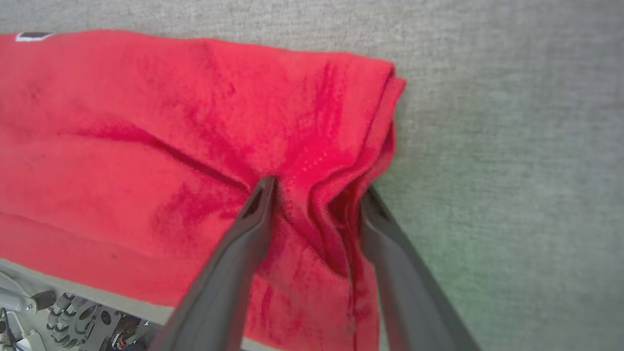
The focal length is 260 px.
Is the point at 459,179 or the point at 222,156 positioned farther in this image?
the point at 222,156

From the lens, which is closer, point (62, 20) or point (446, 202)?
point (446, 202)

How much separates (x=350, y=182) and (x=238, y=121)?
5.1 centimetres

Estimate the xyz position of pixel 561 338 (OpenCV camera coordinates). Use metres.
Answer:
(0.092, 0.060, 0.089)

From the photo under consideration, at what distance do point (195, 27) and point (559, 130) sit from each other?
0.13 metres

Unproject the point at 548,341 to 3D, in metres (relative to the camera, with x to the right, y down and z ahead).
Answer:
(0.088, 0.062, 0.090)

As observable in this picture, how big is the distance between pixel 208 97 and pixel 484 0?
10.2 cm

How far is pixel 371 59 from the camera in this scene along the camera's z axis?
3.20 inches

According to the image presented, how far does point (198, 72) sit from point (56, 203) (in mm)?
113

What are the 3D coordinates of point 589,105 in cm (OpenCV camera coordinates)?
(8.3, -2.1, 7.1)

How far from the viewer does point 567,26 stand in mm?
69

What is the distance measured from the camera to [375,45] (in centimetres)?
8.3

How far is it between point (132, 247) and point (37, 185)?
0.221 feet

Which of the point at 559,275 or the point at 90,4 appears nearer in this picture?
the point at 559,275

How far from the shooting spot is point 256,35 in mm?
93

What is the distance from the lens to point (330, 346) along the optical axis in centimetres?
11.1

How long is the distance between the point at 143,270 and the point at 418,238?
144mm

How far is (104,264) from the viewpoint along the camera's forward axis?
14.8 centimetres

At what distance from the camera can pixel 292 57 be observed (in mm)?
89

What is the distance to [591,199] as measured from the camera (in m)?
0.08

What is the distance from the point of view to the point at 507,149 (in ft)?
0.26
